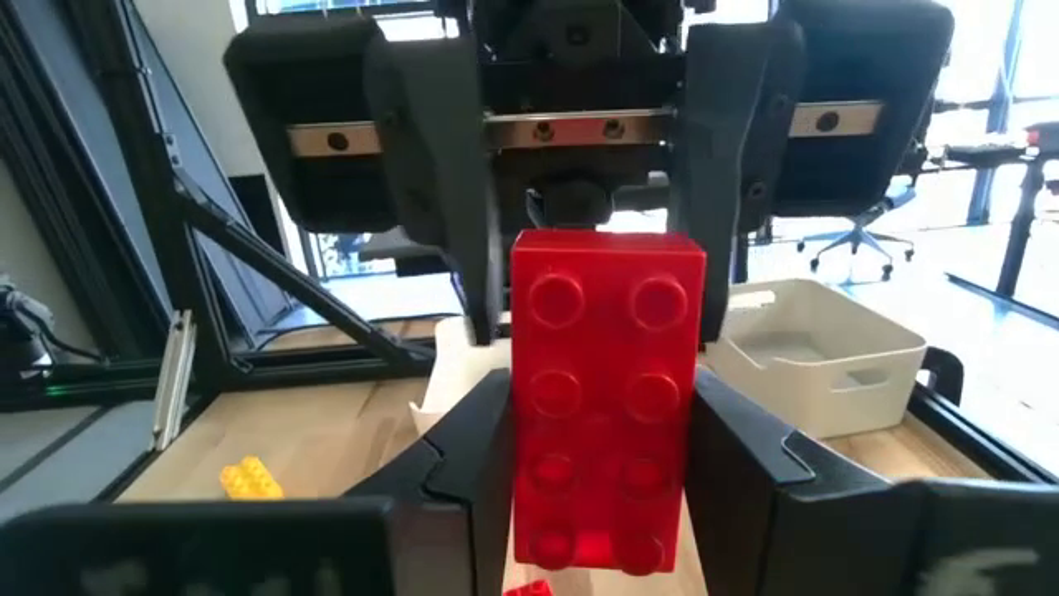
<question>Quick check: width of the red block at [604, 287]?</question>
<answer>30 millimetres</answer>
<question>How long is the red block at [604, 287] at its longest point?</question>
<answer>61 millimetres</answer>
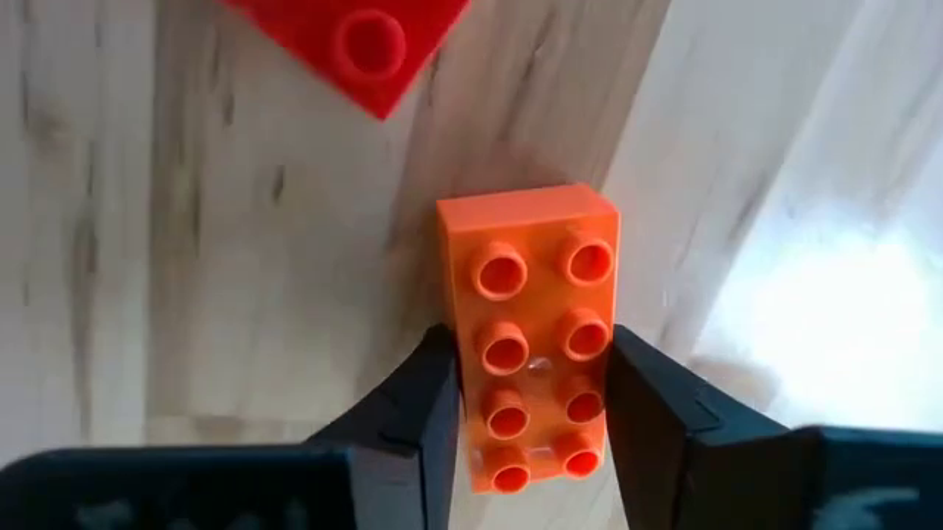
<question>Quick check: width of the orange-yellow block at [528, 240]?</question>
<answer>29 millimetres</answer>
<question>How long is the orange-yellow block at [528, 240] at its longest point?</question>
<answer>63 millimetres</answer>
